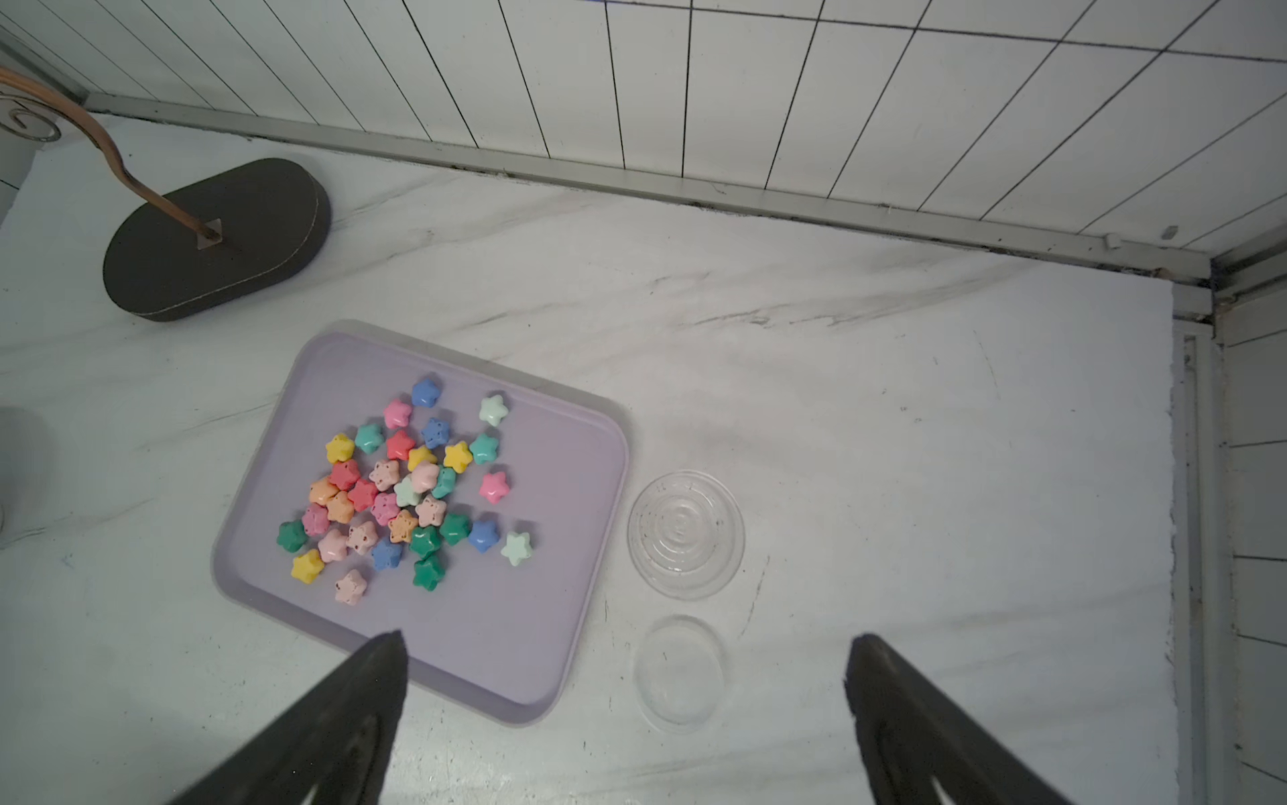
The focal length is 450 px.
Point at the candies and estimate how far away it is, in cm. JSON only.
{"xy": [410, 488], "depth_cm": 36.1}
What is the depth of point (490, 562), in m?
0.36
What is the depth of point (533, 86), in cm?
35.9
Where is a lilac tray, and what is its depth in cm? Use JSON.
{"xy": [529, 628], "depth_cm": 34.4}
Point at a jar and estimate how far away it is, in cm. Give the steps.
Pixel: (685, 534)
Endpoints: (627, 535), (745, 535)
Apparent size = 745 − 627 = 118 px
Actual size ≈ 9.1 cm
Depth = focal length × actual size ÷ apparent size = 450 × 9.1 ÷ 118 = 34.7 cm
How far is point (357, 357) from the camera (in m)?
0.41
